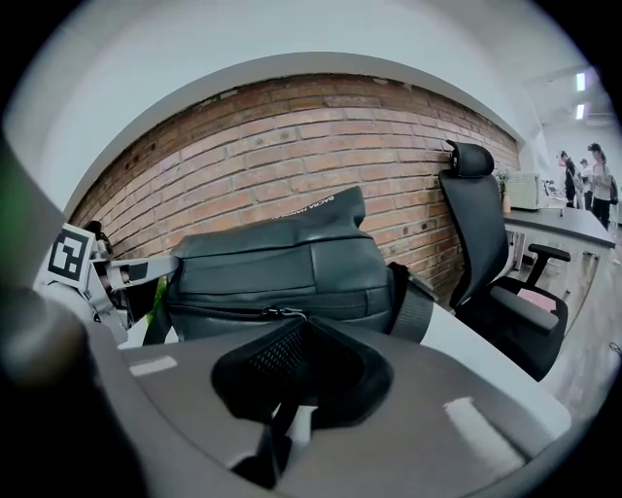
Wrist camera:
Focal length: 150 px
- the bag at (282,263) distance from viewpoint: 11.9 cm
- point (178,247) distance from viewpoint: 17.7 cm
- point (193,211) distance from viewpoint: 42.4 cm
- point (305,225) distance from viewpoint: 13.5 cm
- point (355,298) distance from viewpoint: 9.7 cm
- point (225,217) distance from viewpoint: 44.3 cm
